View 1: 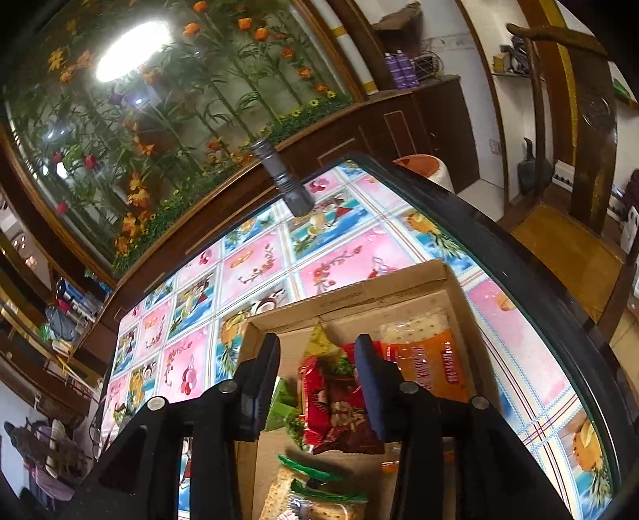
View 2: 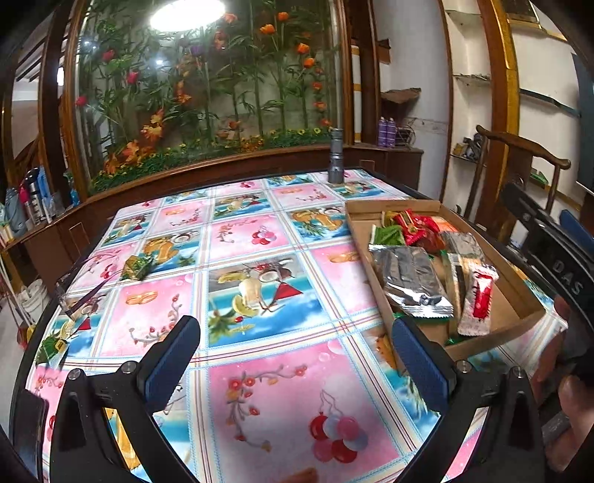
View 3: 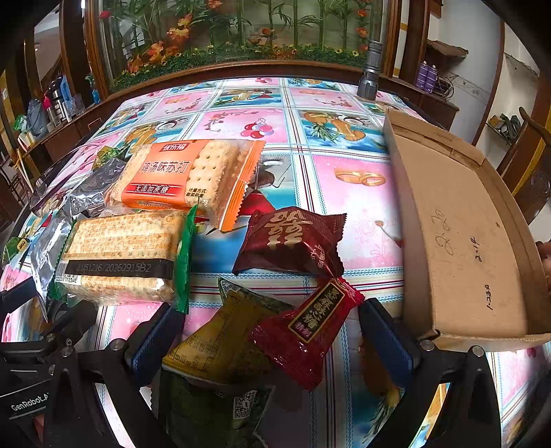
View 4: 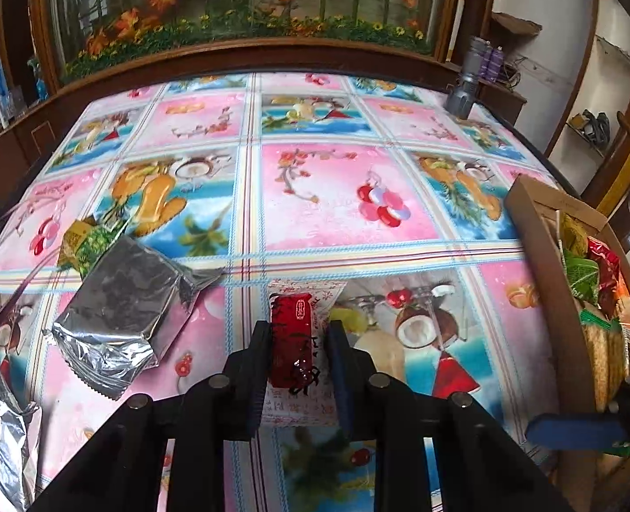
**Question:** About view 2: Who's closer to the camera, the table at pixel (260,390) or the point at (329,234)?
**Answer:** The table at pixel (260,390), I think.

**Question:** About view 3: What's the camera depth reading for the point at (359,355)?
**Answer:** Roughly 0.095 m.

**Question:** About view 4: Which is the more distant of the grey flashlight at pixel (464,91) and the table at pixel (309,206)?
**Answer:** The grey flashlight, by depth.

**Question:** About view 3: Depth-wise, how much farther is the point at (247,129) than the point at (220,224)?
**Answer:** That's about 0.119 m.

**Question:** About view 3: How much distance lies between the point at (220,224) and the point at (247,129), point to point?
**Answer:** roughly 0.175 m

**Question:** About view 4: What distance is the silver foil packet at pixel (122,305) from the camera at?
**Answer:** I'd estimate 0.105 m.

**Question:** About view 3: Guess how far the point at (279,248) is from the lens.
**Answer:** Looks like 0.104 m.

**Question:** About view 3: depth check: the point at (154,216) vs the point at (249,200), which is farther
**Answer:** The point at (249,200), I'd say.

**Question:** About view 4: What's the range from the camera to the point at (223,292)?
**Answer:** Maybe 0.143 m.

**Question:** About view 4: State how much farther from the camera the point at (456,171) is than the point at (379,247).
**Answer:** The gap is 0.079 m.

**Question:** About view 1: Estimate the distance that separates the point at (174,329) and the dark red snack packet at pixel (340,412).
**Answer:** I'd say 0.381 m.

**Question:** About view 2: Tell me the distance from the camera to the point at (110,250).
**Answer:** Roughly 0.362 m from the viewpoint.

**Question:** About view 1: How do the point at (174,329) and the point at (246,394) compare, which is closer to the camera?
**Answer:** The point at (246,394) sits closer.

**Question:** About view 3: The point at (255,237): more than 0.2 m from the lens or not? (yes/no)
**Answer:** No

